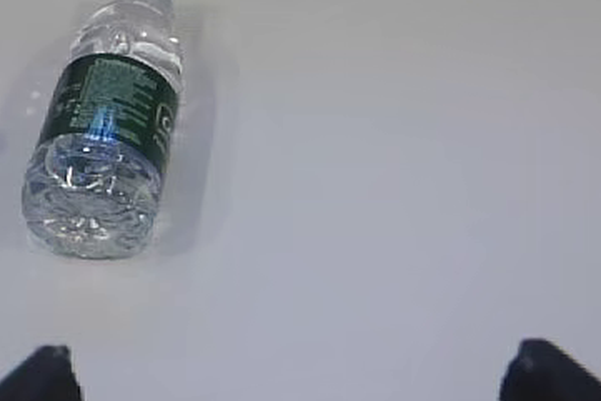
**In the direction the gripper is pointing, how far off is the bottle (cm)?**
23.1 centimetres.

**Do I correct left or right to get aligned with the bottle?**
Left.

